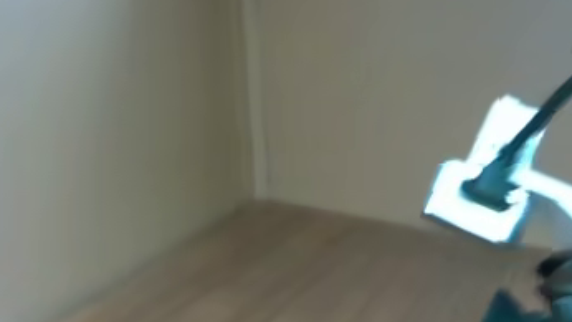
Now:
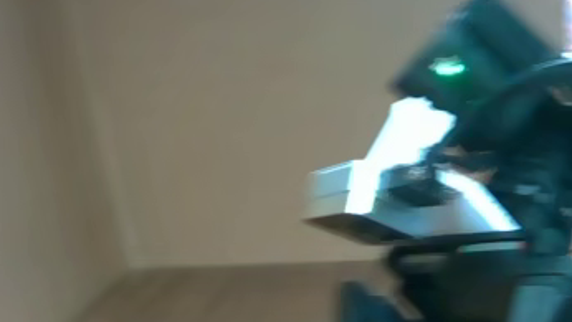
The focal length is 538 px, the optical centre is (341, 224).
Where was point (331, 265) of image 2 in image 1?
[449, 237]
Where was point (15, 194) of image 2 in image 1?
[155, 107]
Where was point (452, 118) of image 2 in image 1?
moved
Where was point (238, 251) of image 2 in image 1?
[356, 204]
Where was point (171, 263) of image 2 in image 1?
[288, 202]
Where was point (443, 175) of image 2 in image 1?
moved
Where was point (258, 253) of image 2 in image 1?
[376, 210]
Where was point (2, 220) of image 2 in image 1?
[139, 130]
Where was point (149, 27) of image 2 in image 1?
out of view
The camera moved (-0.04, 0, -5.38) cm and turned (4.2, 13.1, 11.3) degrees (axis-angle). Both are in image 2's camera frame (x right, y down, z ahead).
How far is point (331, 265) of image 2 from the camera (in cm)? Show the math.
In image 1: (449, 237)
Lens distortion: small
Without the rotation = (449, 237) rotated by (-4.2, -13.1, -11.3) degrees = (330, 267)
Disparity in y = 267 - 265 = 2 px, too small to triangulate
Depth by eye ~ 95.4 cm
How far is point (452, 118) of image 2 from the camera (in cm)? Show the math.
In image 1: it moved, so can't triangulate
Depth by eye ~ 26.4 cm
